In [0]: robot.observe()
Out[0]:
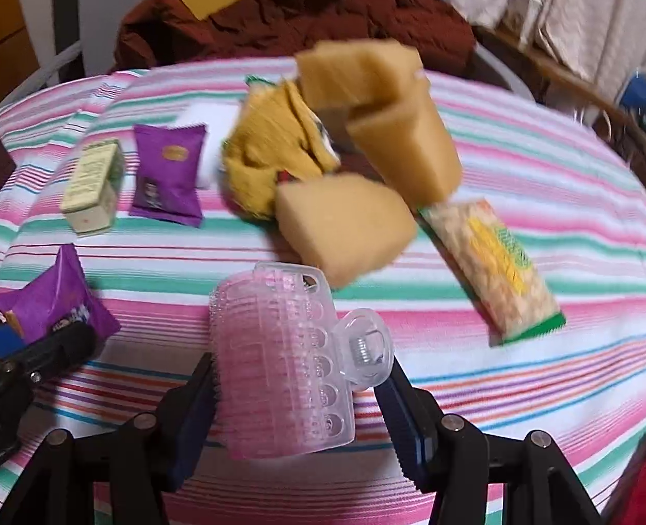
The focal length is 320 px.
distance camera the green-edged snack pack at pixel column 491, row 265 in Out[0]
17.0 cm
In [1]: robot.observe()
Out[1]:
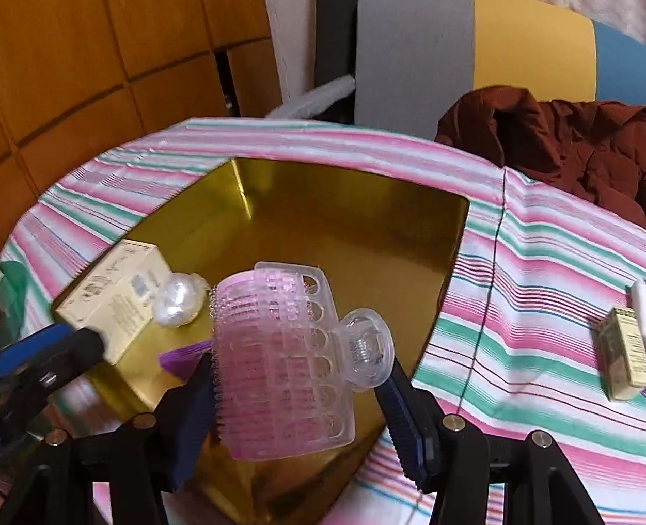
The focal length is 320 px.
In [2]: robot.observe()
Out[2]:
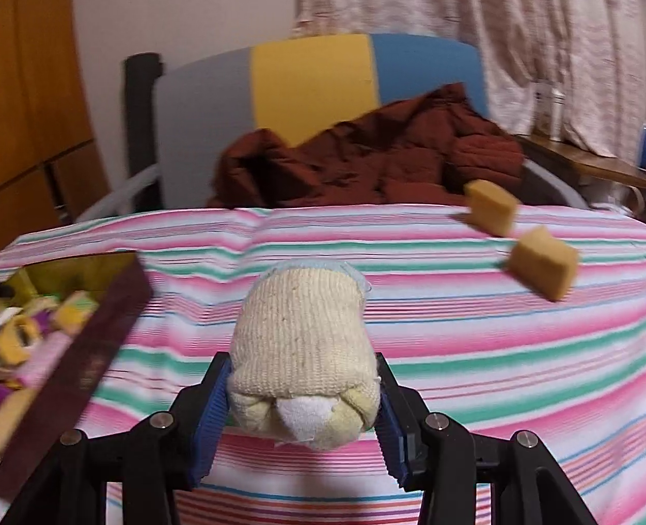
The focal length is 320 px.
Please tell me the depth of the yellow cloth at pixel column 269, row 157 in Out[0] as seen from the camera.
16.8 cm
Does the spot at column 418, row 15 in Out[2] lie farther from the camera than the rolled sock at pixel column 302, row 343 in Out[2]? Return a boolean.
true
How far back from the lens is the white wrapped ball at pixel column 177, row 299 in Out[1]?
20.5 cm
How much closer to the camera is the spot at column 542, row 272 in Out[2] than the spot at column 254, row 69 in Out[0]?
5.6 cm
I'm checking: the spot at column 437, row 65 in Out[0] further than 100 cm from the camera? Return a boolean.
false
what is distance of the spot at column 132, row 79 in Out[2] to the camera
91.4 cm
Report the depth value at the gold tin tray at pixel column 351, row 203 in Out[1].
31.6 cm
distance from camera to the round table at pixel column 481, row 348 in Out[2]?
22.6 cm
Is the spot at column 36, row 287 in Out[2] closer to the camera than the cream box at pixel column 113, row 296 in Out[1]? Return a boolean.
false
